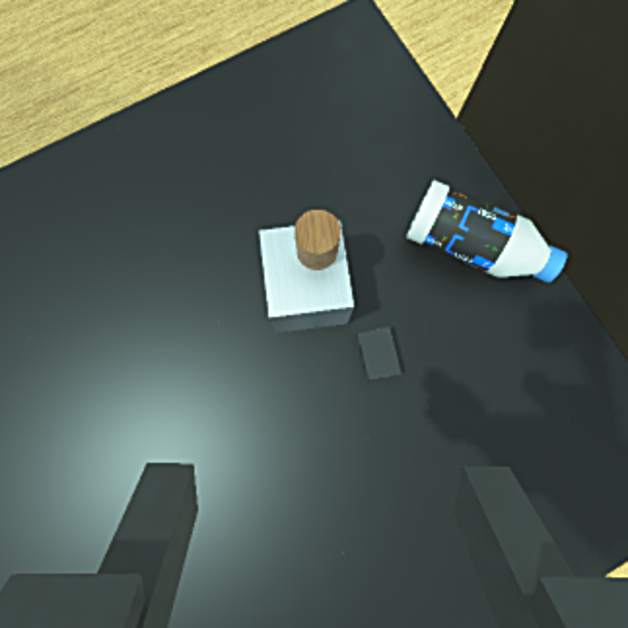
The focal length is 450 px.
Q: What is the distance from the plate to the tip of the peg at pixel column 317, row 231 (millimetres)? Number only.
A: 39
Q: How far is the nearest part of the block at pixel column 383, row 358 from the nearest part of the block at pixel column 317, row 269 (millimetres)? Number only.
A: 14
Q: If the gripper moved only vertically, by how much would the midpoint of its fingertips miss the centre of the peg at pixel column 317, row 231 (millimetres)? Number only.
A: 144
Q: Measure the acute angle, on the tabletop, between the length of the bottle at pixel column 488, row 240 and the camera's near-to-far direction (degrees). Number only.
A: 66
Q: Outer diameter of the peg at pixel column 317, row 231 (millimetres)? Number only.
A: 34
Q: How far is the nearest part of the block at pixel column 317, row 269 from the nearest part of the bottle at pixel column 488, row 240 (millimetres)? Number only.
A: 64
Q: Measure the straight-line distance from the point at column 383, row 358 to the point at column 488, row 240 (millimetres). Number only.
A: 135
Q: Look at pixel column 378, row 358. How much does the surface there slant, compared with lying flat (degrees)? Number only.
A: 0
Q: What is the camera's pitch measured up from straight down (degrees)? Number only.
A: 12
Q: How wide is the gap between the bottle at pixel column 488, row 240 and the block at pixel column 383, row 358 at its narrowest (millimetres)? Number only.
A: 83
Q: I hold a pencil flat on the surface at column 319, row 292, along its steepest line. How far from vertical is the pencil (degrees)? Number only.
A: 90
